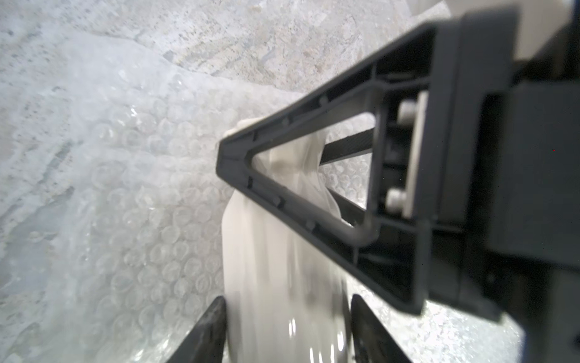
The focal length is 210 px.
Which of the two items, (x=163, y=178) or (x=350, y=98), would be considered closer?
(x=350, y=98)

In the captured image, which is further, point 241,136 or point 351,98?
point 241,136

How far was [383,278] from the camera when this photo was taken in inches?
2.15

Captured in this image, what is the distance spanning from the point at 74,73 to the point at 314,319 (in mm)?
164

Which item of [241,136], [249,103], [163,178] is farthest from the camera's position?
[249,103]

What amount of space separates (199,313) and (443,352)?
0.202 m

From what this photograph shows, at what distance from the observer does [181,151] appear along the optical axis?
124mm

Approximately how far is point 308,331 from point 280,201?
1.98 inches

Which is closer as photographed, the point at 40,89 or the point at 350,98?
the point at 350,98

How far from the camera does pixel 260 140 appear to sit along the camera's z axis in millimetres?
83

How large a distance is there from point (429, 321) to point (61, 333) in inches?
9.49

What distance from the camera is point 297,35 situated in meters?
0.164

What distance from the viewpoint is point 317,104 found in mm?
71

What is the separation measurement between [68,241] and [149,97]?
8.0cm

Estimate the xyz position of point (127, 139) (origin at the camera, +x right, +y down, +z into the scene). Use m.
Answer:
(-0.089, -0.022, 0.115)

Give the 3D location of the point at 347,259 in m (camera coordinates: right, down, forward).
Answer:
(0.017, 0.021, 0.060)

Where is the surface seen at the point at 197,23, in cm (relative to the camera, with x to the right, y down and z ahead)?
(-6.0, -9.6, 13.7)

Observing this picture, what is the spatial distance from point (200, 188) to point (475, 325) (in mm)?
266

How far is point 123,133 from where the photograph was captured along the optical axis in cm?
11.4

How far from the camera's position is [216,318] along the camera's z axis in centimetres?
7.9

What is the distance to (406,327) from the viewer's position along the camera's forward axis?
16.6 cm

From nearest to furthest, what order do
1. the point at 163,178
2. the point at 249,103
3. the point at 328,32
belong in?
the point at 163,178 → the point at 249,103 → the point at 328,32

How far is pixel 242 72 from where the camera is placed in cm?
14.4
